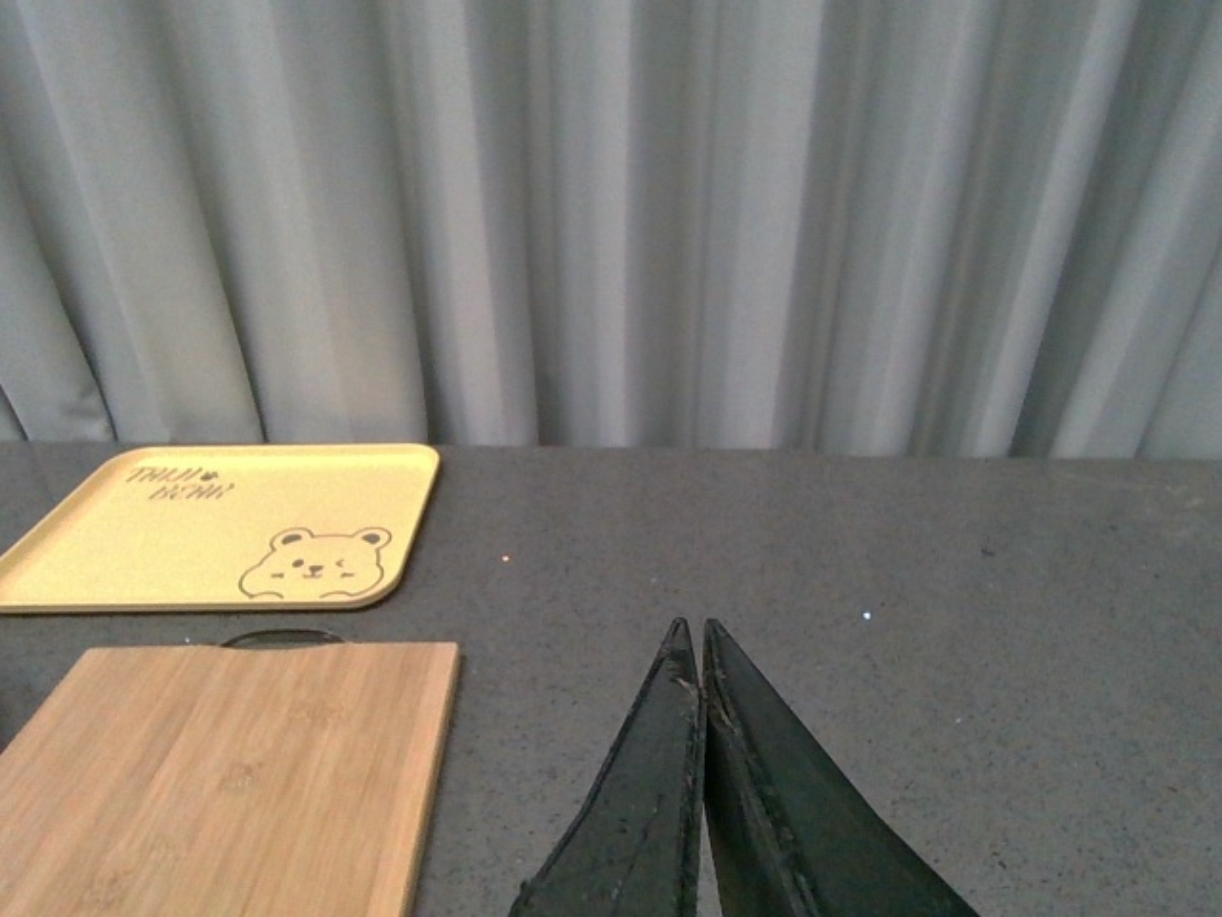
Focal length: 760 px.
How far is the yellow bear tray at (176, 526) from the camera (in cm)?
60.3
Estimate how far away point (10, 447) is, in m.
0.737
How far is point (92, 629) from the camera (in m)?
0.513
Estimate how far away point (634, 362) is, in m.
0.703
